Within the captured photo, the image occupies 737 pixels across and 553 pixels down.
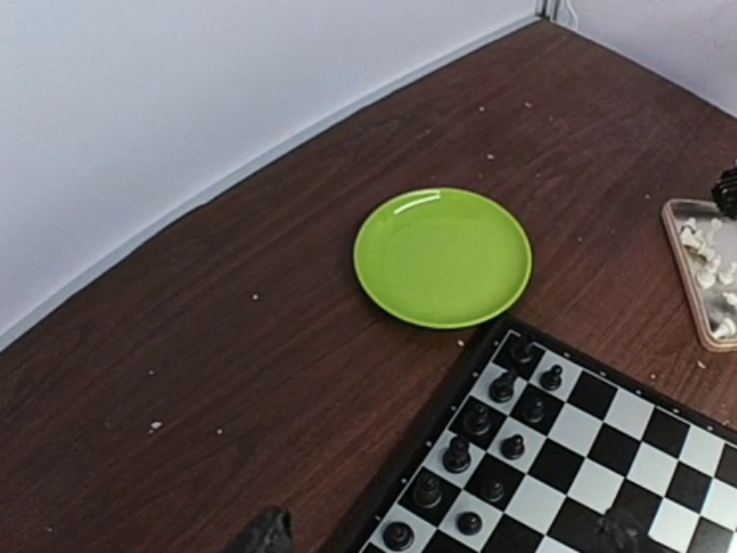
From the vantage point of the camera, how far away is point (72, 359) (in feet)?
1.42

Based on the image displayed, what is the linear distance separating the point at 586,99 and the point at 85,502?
2.219 ft

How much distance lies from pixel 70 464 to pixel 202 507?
12.5 centimetres

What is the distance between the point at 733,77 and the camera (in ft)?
1.96

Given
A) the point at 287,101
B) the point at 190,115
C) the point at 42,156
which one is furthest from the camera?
the point at 287,101

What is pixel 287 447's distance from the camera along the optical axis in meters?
0.38

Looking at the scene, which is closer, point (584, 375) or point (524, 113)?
point (584, 375)

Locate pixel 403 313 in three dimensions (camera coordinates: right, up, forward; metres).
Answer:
(0.028, -0.029, 0.423)

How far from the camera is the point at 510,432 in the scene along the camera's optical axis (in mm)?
353

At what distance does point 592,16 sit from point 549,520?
29.53 inches

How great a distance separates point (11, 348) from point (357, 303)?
1.125ft

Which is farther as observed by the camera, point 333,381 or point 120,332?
point 120,332

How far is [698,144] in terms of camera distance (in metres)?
0.55

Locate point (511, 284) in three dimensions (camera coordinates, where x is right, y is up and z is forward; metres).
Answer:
(0.119, -0.007, 0.435)

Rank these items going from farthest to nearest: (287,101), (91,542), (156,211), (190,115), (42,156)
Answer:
(287,101) > (156,211) > (190,115) > (42,156) > (91,542)

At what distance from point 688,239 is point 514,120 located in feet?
0.80

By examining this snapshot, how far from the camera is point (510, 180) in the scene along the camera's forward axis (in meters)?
0.52

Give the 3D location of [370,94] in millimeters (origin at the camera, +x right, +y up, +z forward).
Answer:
(-1, 221, 631)

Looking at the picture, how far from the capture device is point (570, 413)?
1.169 feet

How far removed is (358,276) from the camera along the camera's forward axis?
44.0 cm

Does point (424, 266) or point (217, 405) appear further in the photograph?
point (424, 266)

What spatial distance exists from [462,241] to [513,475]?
0.21m

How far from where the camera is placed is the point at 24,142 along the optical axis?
15.32 inches
